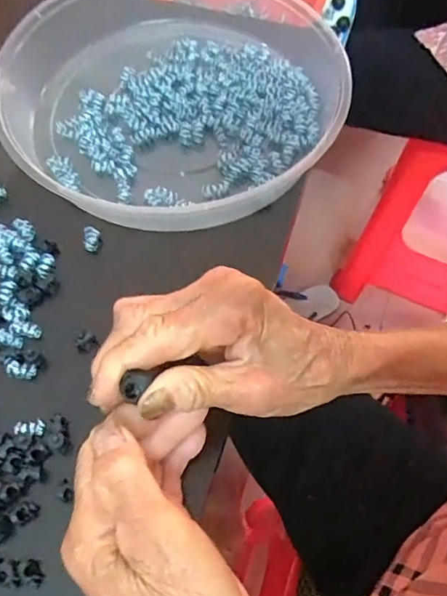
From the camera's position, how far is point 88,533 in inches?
7.78

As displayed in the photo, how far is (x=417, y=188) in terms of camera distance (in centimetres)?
92.6

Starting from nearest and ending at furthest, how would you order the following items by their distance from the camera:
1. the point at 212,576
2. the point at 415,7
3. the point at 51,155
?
the point at 212,576 → the point at 51,155 → the point at 415,7

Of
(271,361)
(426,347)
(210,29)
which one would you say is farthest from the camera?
(210,29)

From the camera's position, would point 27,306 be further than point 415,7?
No

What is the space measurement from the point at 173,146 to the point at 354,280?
0.835 metres

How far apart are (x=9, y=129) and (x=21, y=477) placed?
0.707ft

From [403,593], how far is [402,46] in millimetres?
680

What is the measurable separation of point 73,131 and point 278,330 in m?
0.233

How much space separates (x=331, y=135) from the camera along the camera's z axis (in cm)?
34.8

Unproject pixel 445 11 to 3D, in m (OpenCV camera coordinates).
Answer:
(0.328, -0.412, 0.822)

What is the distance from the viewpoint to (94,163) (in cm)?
37.6

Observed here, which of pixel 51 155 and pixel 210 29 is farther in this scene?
pixel 210 29

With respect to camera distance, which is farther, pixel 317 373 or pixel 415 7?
pixel 415 7

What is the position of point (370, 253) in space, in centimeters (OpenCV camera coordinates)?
(29.9, -8.5, 107.7)

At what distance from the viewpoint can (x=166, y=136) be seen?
0.393 metres

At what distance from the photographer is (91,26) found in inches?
22.01

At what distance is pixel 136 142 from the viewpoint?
390mm

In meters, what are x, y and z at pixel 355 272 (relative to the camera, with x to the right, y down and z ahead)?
(0.286, -0.050, 1.138)

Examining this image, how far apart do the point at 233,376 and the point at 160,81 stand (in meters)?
0.267

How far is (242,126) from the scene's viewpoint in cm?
39.3

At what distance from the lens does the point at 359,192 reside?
141.2cm

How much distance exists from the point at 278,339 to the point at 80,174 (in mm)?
204
